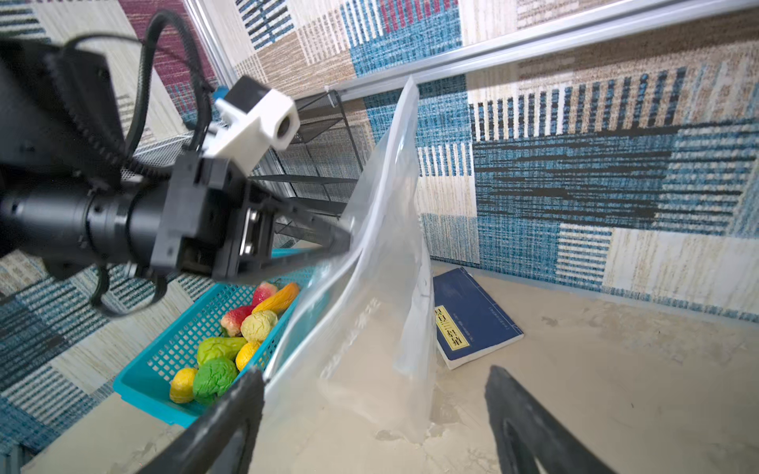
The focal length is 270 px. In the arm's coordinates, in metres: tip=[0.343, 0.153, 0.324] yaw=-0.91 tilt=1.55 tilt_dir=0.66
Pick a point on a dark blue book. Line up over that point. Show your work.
Dark blue book: at (472, 320)
Where the gripper would land: below the picture
Offset right in the picture: about 0.110 m
Offset up in the picture: about 0.279 m
Picture right, in the arm's axes = (cos(yaw), sin(yaw)) = (cos(-0.91), sin(-0.91)) = (0.614, -0.790)
Picture up, in the arm's axes = (-sin(yaw), cos(yaw)) = (0.790, 0.614)
Move = offset right * picture right + offset up * picture up = 0.110 * (0.614, -0.790) + 0.279 * (0.790, 0.614) = (0.288, 0.084) m
New position = tip + move = (0.343, 0.153) + (0.288, 0.084) = (0.631, 0.237) m
Length of the move = sqrt(0.288^2 + 0.084^2) = 0.300 m
Already lined up (within 0.02 m)? 0.300 >= 0.02, so no
